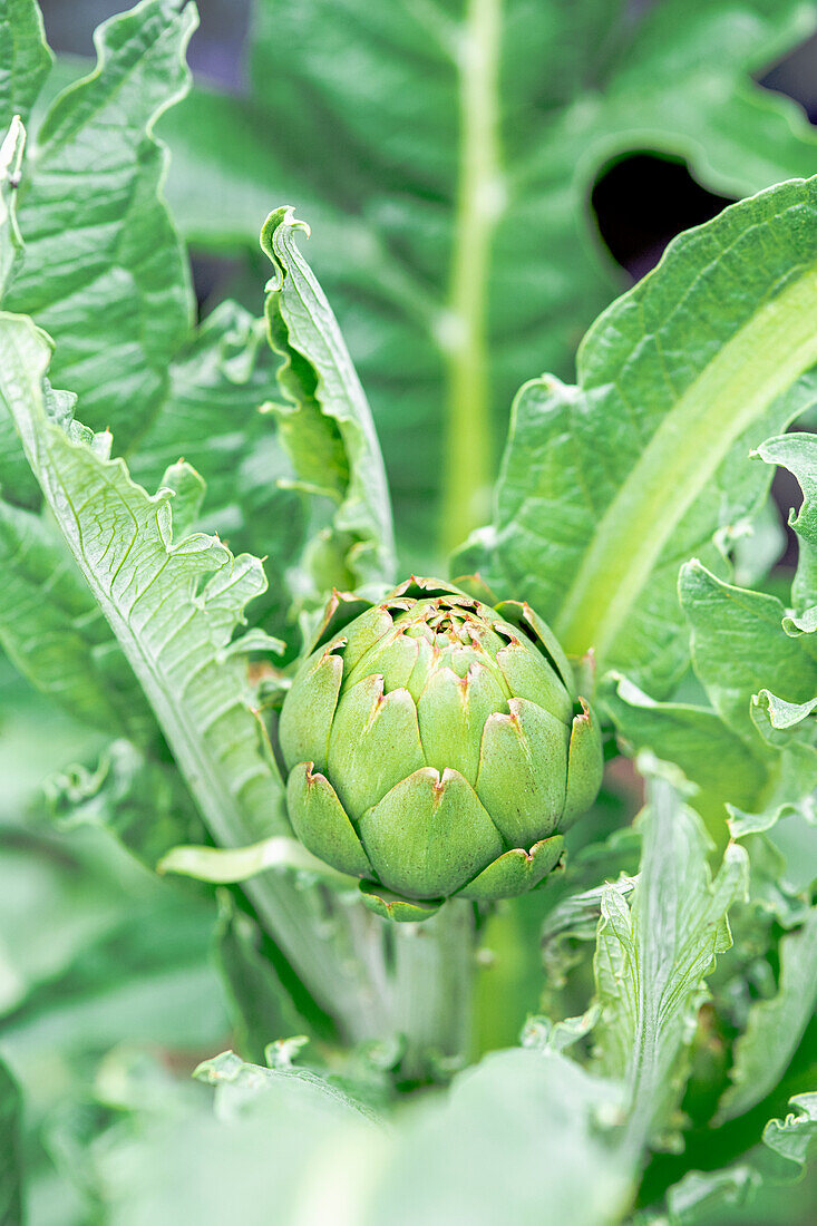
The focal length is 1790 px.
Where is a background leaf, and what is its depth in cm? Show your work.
Position in the image: (328, 418)
Opposite edges: (276, 212), (365, 584)
Size in the image = √((365 − 276)² + (584 − 212)²) = 382 px
True size ≈ 11.7 cm
Distance = focal length × true size ÷ size in the image = 1790 × 11.7 ÷ 382 = 54.8 cm
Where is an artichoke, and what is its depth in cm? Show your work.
Position in the image: (436, 747)
Opposite edges: (391, 592), (483, 898)
Size in the image = √((483 − 391)² + (898 − 592)²) = 320 px
True size ≈ 8.6 cm
Distance = focal length × true size ÷ size in the image = 1790 × 8.6 ÷ 320 = 48.1 cm
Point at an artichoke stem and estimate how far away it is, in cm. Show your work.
Position in the image: (435, 990)
Opposite edges: (427, 1079), (449, 898)
Size in the image = √((449 − 427)² + (1079 − 898)²) = 182 px
True size ≈ 5.9 cm
Distance = focal length × true size ÷ size in the image = 1790 × 5.9 ÷ 182 = 58.0 cm
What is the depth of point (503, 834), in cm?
48.4
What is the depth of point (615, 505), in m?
0.574
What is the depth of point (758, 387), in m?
0.542
